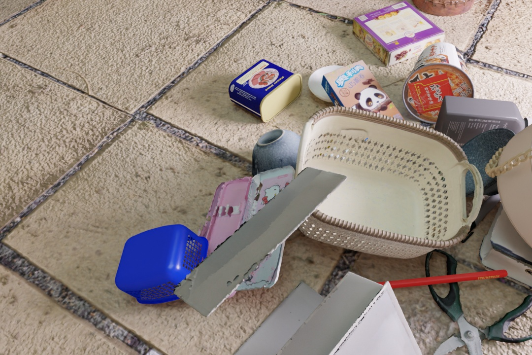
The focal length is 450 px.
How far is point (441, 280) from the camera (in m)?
0.62
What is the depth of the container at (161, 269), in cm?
61.9
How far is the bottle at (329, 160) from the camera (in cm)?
73.0
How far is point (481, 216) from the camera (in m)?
0.70
